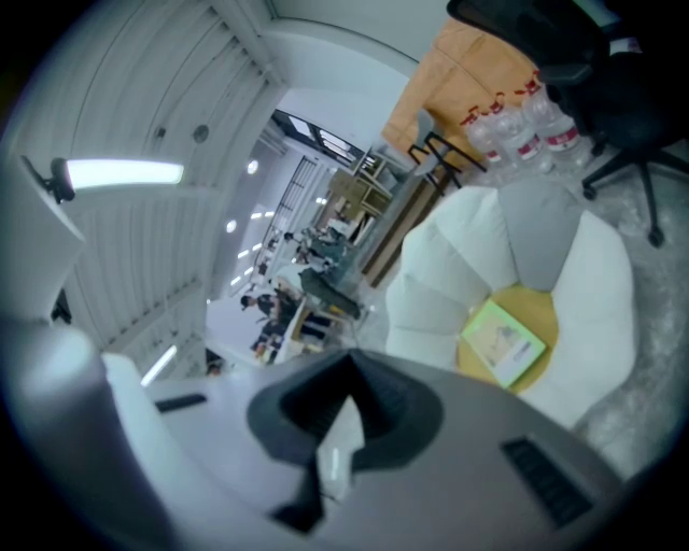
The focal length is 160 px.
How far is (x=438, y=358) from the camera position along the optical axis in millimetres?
466

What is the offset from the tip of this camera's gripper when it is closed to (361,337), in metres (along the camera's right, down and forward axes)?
(0.139, 0.642, 1.544)

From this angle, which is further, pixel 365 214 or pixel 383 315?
pixel 365 214

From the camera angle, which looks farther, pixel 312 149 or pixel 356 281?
pixel 312 149

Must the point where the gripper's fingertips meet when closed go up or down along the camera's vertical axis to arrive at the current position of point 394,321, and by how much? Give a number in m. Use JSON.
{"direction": "down", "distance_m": 0.135}

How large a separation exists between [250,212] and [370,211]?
16.801 ft

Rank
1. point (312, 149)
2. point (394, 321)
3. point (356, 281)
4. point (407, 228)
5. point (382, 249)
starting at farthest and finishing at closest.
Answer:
point (312, 149) → point (356, 281) → point (382, 249) → point (407, 228) → point (394, 321)

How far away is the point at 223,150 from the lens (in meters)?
1.494

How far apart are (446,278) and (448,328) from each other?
0.619ft

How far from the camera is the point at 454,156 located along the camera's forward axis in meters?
1.185

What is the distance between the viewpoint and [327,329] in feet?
7.869

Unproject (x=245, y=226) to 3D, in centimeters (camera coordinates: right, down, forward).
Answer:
(-391.8, -174.0, 547.5)

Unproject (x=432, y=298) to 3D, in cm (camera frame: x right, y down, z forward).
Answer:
(29.5, 9.4, 53.4)

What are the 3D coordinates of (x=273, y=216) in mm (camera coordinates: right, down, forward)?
(-2832, -2096, 5660)

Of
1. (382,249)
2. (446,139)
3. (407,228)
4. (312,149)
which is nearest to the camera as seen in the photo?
(446,139)

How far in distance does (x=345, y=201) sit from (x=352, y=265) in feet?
4.613

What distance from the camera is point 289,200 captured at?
553.5 centimetres

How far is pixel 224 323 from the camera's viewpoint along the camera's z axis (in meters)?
3.333

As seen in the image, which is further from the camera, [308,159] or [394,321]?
[308,159]

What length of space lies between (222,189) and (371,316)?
2.577 m

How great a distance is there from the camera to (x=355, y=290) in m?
2.372

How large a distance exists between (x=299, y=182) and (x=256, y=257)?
10.857 ft

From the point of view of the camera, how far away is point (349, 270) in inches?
100.86

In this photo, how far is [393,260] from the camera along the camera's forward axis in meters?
1.794

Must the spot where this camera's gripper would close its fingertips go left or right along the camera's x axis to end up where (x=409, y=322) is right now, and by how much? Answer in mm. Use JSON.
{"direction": "right", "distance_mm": 229}

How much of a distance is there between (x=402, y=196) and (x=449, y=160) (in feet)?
2.447

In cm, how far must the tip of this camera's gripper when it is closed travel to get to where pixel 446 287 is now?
52.3
